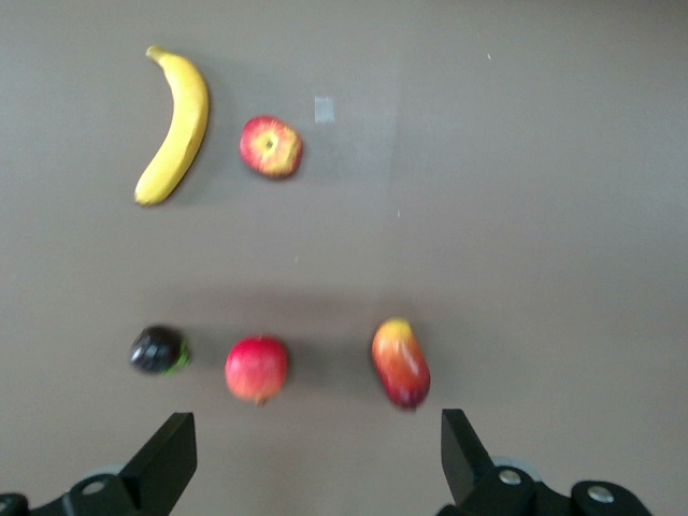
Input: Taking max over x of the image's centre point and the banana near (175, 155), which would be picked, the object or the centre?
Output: the centre
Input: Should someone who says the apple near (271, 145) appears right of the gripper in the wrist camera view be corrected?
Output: yes
